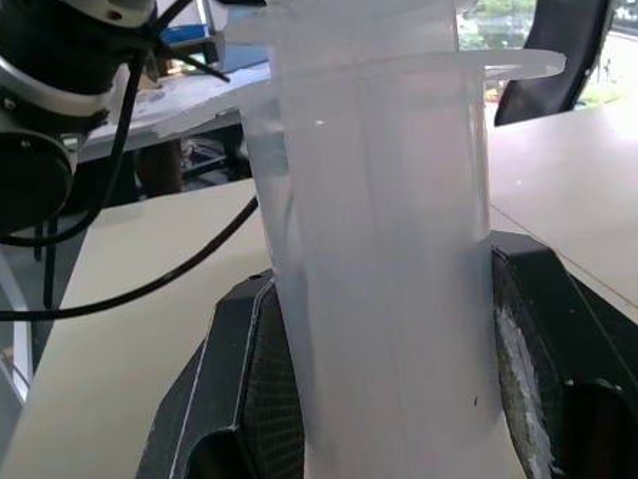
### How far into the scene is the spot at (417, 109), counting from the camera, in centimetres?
That's 7.3 cm.

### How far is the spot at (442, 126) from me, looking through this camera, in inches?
Somewhere near 2.9 in.

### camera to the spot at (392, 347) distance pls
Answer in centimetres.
Looks like 8.0 cm.

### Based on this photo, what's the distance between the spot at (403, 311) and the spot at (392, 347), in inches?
approx 0.2 in

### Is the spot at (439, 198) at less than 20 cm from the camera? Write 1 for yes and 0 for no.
1

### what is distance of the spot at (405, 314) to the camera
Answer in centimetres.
Roughly 7.9 cm.

